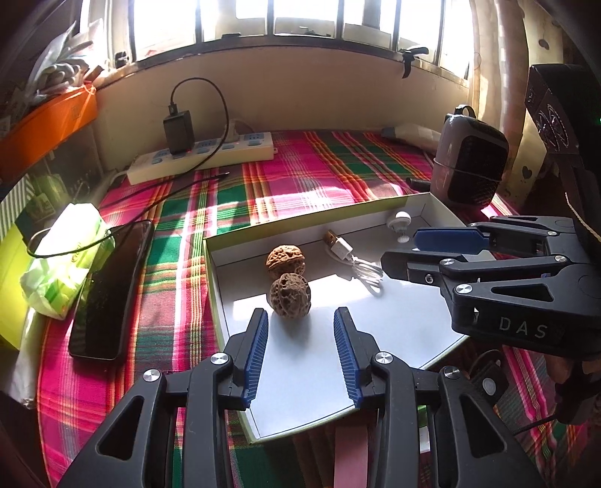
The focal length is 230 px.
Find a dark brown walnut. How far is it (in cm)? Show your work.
Pixel: (284, 258)
Opposite edges: (265, 265), (304, 257)
Span in pixels = √((304 − 265)² + (265 − 257)²) = 40 px
Real span ≈ 3.0 cm
Distance from the camera = focal length × real span ÷ span in pixels = 230 × 3.0 ÷ 40 = 17.2 cm
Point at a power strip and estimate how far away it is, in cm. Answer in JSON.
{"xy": [149, 166], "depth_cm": 30.0}
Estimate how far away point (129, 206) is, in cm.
26.6
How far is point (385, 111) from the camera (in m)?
0.45
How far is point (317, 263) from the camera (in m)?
0.20
